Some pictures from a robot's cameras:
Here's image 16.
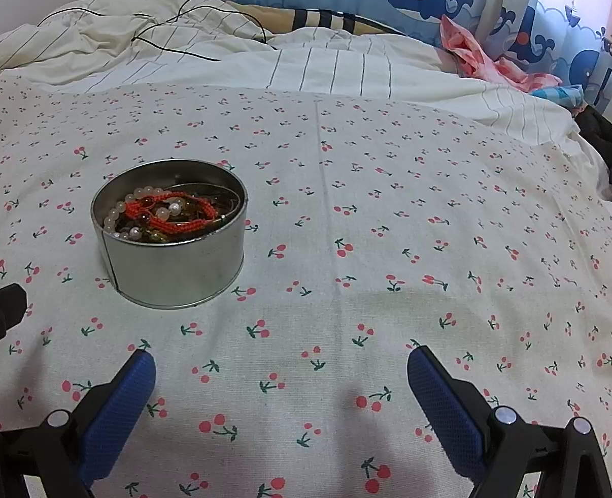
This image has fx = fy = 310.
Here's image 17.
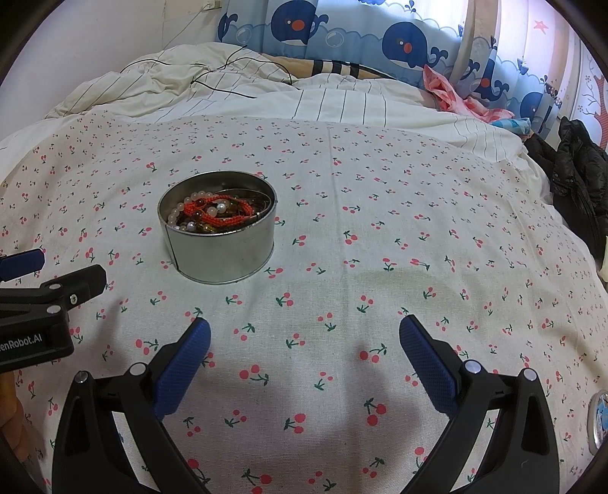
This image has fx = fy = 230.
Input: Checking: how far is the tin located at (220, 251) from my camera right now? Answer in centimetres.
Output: 15.3 centimeters
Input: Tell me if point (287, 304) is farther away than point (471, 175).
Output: no
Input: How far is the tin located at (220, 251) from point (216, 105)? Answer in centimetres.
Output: 51.9 centimeters
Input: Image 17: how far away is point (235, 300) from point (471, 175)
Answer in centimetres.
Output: 41.5 centimeters
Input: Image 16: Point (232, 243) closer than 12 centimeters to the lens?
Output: no
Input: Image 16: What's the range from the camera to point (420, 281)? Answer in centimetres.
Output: 19.3 centimeters
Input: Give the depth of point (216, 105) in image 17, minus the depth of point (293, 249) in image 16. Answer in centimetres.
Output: 26.3 centimeters
